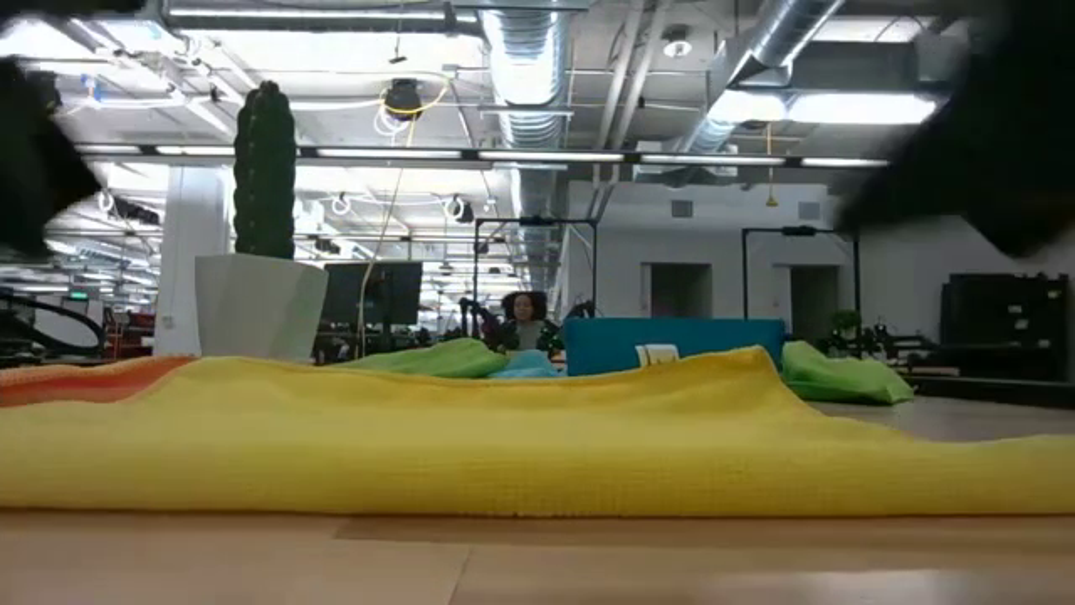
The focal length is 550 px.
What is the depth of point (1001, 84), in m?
0.15
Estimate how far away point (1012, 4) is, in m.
0.14
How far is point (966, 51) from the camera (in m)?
0.15
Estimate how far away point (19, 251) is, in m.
0.14
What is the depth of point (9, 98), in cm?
16.5
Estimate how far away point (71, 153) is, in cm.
22.7
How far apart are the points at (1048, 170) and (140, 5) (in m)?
0.31
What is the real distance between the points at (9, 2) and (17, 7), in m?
0.002
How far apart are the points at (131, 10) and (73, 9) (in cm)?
1.8
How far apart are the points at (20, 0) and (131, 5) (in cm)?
3.1
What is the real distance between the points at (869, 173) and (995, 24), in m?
0.04
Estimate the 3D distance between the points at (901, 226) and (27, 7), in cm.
30.1
